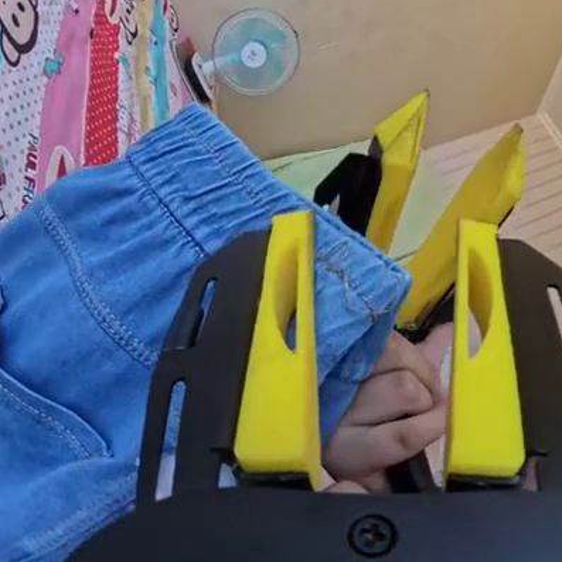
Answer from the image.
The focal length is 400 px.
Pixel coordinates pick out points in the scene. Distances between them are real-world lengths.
distance from the point at column 357, row 17 to the point at column 415, row 33? Tell me briefly.
The distance is about 1.2 ft.

Give me the range from the camera to the point at column 104, row 17. Tell me briefly.
I'd estimate 2.8 ft.

Determine whether the point at column 415, row 33 or the point at column 473, row 88 is closer to the camera. Tell me briefly.
That would be the point at column 415, row 33.

Which has the larger distance to the camera, the point at column 357, row 17 or the point at column 295, row 147? Tell me briefly.
It would be the point at column 295, row 147.

is the camera less than 10 ft away from the point at column 506, row 61
Yes.

What depth would a depth sensor at the camera report for the point at column 370, row 46? Tell me briefly.
5.9 ft or so.

